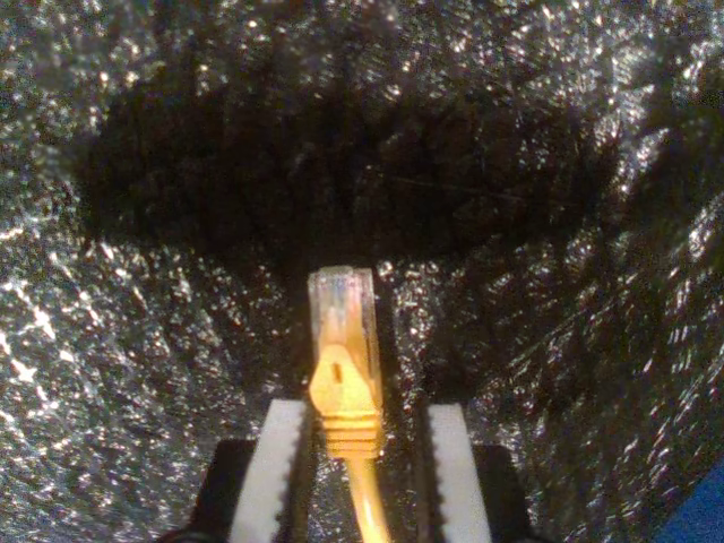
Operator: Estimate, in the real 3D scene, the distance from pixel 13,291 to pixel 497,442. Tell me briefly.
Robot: Best guess: 105 millimetres.
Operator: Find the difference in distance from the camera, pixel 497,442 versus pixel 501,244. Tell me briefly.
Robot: Roughly 23 millimetres.
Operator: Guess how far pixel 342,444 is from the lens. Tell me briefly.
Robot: 136 millimetres or so.
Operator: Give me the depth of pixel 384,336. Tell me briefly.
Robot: Roughly 140 millimetres.
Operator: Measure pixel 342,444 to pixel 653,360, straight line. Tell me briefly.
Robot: Estimated: 72 millimetres.
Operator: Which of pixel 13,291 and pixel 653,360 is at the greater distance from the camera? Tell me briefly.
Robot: Pixel 653,360 is more distant.
